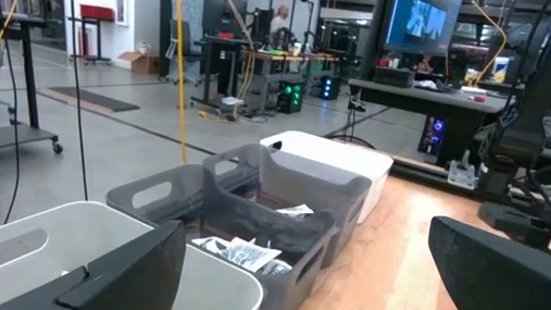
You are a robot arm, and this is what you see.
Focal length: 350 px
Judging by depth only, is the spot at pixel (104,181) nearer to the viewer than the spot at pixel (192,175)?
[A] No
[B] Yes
[A] No
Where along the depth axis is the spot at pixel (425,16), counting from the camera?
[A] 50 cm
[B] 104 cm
[B] 104 cm
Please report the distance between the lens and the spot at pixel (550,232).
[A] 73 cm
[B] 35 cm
[B] 35 cm
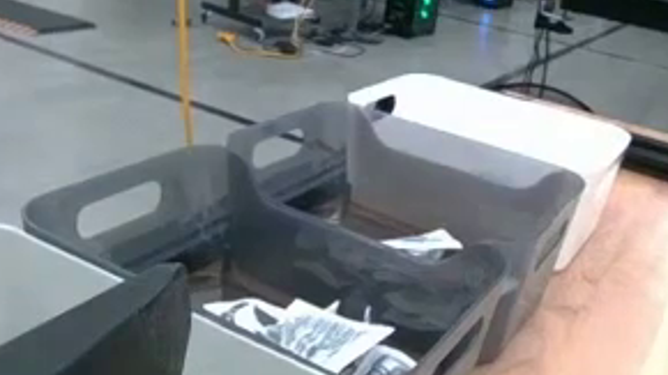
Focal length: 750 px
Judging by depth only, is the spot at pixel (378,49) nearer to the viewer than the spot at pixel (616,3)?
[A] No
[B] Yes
[A] No
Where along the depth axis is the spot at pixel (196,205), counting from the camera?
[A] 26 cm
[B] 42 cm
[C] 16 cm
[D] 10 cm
[B] 42 cm
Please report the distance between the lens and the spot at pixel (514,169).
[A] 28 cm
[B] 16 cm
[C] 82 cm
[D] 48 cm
[D] 48 cm
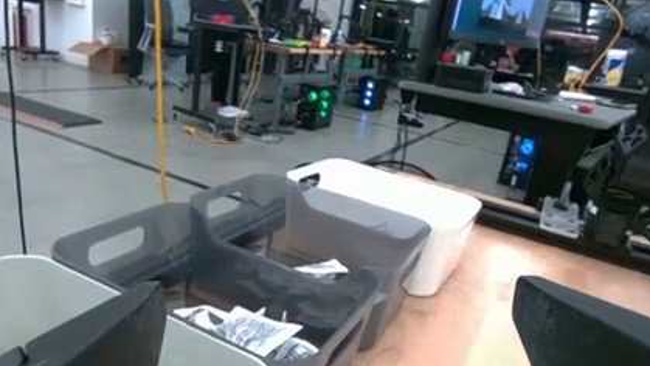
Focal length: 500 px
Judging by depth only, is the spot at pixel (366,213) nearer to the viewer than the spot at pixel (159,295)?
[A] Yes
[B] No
[B] No
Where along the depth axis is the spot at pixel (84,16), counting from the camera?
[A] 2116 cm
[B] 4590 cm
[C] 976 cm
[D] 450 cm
[D] 450 cm
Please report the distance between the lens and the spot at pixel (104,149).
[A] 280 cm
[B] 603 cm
[A] 280 cm
